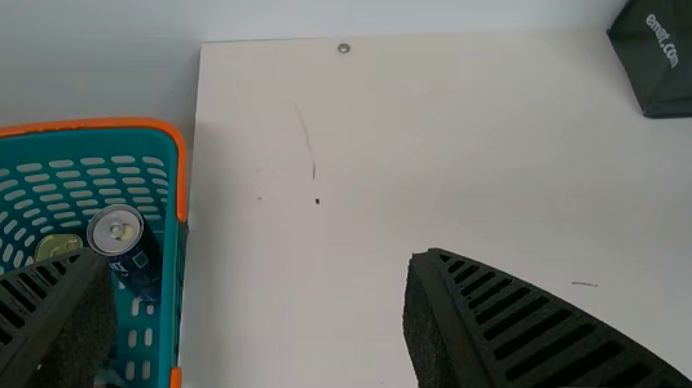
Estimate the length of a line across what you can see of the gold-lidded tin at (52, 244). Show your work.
Physical size: about 5.1 cm
Edge pixels: (36, 250), (79, 237)
Size in pixels = sqrt((79 - 36)^2 + (250 - 237)^2) = 45 px
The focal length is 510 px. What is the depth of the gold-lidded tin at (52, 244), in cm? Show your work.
Depth = focal length * physical size / size in pixels = 510 * 5.1 / 45 = 57.8 cm
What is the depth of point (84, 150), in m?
0.530
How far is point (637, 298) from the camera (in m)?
0.447
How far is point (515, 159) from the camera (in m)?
0.516
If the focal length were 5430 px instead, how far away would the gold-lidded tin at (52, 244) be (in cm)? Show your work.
Depth = focal length * physical size / size in pixels = 5430 * 5.1 / 45 = 615.4 cm
